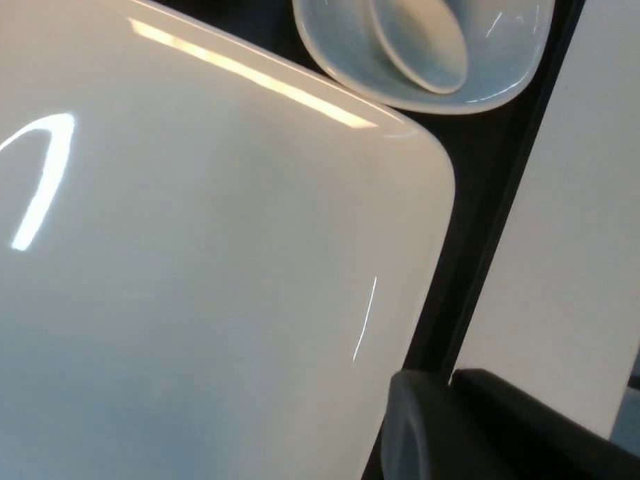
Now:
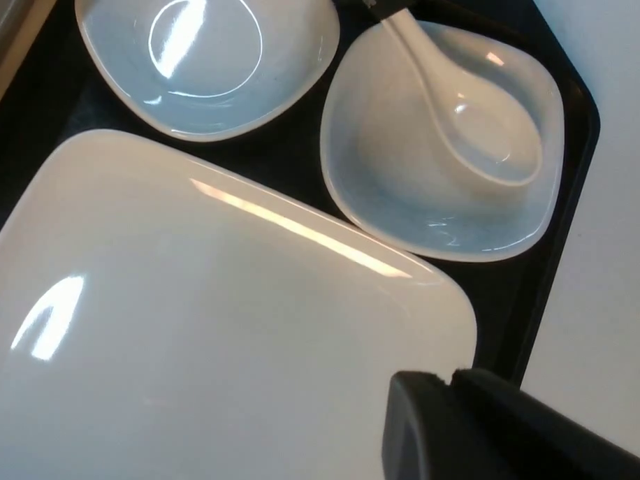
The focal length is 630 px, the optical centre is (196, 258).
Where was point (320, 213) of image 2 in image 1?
[291, 64]
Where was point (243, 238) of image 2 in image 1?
[208, 94]
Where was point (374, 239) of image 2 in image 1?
[350, 92]
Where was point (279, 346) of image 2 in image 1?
[248, 210]
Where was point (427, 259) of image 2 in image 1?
[407, 113]
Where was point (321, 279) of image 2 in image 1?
[292, 138]
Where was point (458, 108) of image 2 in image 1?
out of view
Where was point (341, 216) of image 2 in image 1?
[315, 68]
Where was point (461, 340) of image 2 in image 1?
[438, 199]
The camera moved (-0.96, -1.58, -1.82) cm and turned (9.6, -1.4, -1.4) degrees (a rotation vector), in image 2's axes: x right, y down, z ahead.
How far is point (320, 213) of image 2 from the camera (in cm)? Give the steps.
Same point in image 1: (291, 64)
Lens distortion: small
With the camera's turn undone = (291, 64) rotated by (-9.6, 1.4, 1.4) degrees = (306, 177)
Disparity in y = 177 - 213 = -36 px
Pixels from centre = 177 - 258 = -81 px
Depth = (focal length * move down - pixels from centre * move ahead) / disparity = (630 * (-1.58) - (-81) * (-1.82)) / (-36) = (-995.4 - 147.42) / (-36) = -1142.82 / (-36) = 31.7 cm
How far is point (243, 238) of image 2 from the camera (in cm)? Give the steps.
Same point in image 1: (208, 94)
Lens distortion: small
With the camera's turn undone = (208, 94) rotated by (-9.6, 1.4, 1.4) degrees = (226, 203)
Disparity in y = 203 - 238 = -35 px
Pixels from centre = 203 - 258 = -55 px
Depth = (focal length * move down - pixels from centre * move ahead) / disparity = (630 * (-1.58) - (-55) * (-1.82)) / (-35) = (-995.4 - 100.1) / (-35) = -1095.5 / (-35) = 31.3 cm
